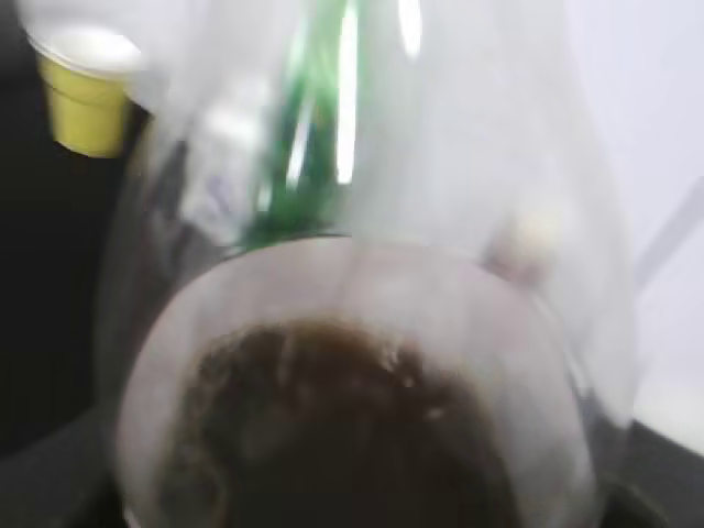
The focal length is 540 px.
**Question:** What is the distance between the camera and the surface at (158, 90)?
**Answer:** Maybe 54.3 centimeters.

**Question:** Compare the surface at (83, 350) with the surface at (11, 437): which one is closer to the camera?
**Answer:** The surface at (11, 437) is closest.

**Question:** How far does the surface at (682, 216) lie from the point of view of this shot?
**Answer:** 34.3 centimeters from the camera.

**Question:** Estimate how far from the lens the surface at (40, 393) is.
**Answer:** I'd estimate 28.8 centimeters.

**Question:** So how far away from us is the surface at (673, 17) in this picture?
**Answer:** Somewhere near 31.6 centimeters.

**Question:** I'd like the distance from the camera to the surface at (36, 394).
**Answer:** Estimated at 28.7 centimeters.

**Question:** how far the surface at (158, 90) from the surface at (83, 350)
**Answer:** Close to 31.3 centimeters.

